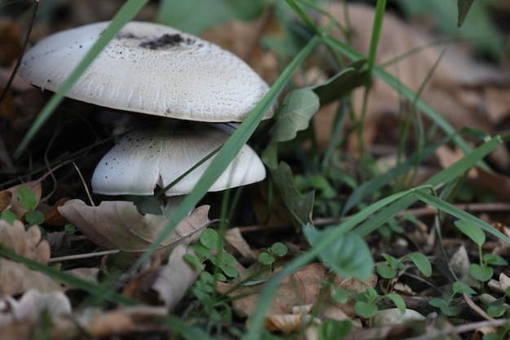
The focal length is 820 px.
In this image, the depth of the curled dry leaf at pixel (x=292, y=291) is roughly 292 mm.
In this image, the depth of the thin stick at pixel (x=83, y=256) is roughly 285 mm.
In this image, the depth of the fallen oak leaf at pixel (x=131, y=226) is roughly 288 mm.
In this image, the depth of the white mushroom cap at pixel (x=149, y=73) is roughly 302 mm.
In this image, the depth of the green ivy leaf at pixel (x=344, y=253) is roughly 250 mm.
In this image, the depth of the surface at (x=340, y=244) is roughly 254 mm.
